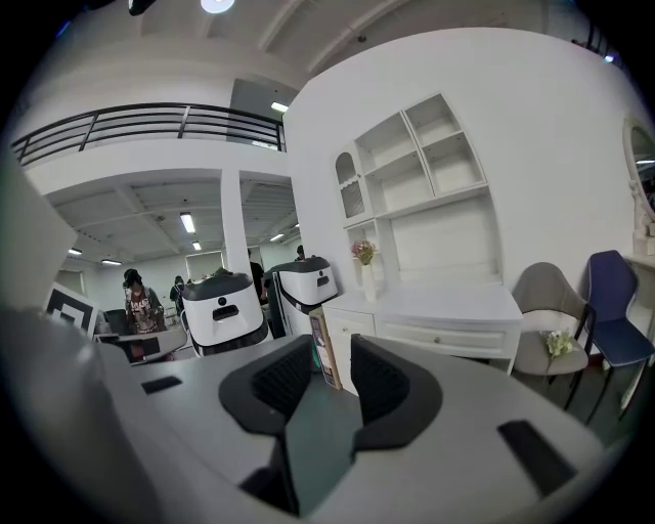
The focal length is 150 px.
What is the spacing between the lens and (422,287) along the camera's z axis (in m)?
0.884

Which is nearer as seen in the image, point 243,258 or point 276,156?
point 243,258

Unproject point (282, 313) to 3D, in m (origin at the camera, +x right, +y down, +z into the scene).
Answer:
(-0.472, 0.492, 1.415)

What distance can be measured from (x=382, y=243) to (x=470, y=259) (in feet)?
1.967

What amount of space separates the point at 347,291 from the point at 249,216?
3418mm

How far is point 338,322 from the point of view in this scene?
910 mm

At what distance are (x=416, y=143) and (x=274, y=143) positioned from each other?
2486 mm

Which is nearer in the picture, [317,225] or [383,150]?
[383,150]

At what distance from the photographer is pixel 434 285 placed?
0.851m

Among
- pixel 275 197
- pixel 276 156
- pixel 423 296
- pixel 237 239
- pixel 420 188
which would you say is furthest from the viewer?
pixel 275 197

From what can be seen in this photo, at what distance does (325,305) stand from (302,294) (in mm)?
396

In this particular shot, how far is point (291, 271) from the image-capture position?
1.322 m

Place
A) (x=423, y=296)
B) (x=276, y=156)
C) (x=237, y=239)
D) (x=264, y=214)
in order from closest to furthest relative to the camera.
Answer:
1. (x=423, y=296)
2. (x=237, y=239)
3. (x=276, y=156)
4. (x=264, y=214)

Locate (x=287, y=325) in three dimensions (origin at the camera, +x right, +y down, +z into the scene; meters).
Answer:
(-0.432, 0.609, 1.397)

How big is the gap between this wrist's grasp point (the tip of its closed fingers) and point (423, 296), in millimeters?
806

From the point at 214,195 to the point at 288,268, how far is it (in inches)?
90.98

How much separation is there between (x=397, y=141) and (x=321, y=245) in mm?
1294

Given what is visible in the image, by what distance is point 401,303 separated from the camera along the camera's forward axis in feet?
2.387

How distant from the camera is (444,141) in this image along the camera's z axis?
61.8cm

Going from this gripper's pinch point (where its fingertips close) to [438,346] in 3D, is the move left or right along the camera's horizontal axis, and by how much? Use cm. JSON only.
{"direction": "right", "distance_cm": 42.9}

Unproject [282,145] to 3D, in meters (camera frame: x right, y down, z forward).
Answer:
(-0.847, -2.019, 2.241)

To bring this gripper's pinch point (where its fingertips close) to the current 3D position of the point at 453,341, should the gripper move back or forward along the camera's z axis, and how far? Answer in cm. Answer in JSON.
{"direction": "forward", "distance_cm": 34.8}

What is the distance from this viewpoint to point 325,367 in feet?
3.606

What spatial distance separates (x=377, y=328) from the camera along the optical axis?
710mm

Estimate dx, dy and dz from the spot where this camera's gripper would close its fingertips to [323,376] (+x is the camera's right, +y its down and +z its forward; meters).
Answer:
(-0.068, 0.986, 1.128)

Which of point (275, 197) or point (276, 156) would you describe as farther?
point (275, 197)

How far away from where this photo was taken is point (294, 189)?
210.1 centimetres
